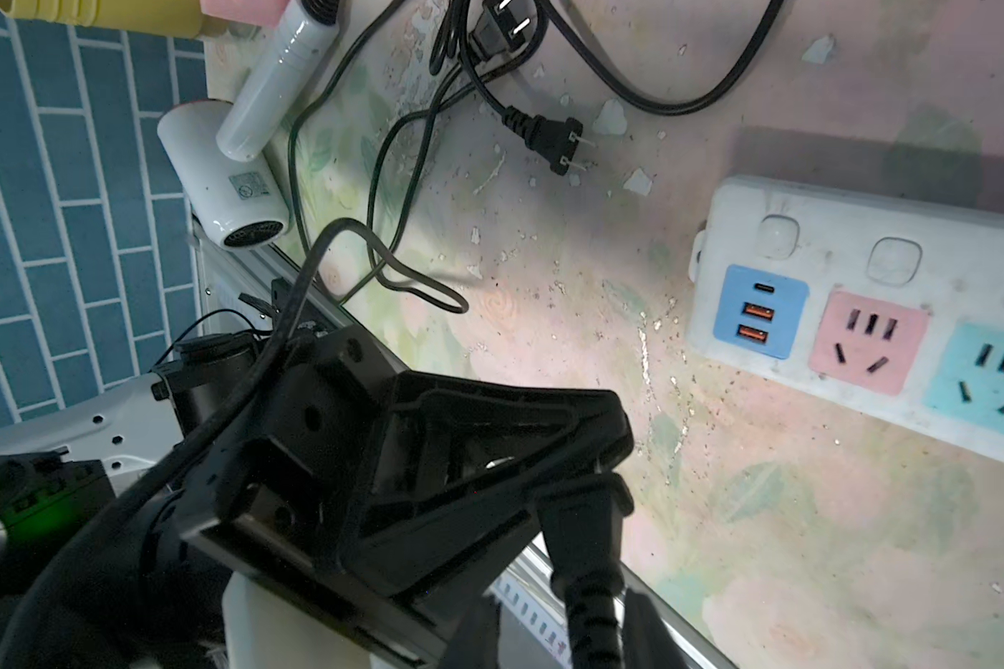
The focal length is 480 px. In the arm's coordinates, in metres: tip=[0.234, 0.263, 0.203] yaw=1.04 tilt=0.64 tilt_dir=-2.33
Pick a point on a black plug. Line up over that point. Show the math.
Black plug: at (585, 526)
Going straight down, the gripper lands at: (602, 548)
Offset right in the picture ≈ -0.005 m
Offset up in the picture ≈ 0.001 m
Picture right, in the arm's axes = (cos(yaw), sin(yaw)) = (cos(1.04), sin(1.04)) = (0.506, 0.862)
Picture up, in the arm's axes = (-sin(yaw), cos(yaw)) = (-0.862, 0.506)
Move = offset right · picture right + offset up · picture up = -0.005 · (0.506, 0.862) + 0.001 · (-0.862, 0.506) = (-0.003, -0.004) m
New position = tip + move = (0.234, 0.263) + (-0.003, -0.004) = (0.231, 0.259) m
Distance to move = √((-0.003)² + (-0.004)²) = 0.005 m
Lined up before moving (within 0.02 m)? 0.005 < 0.02, so yes
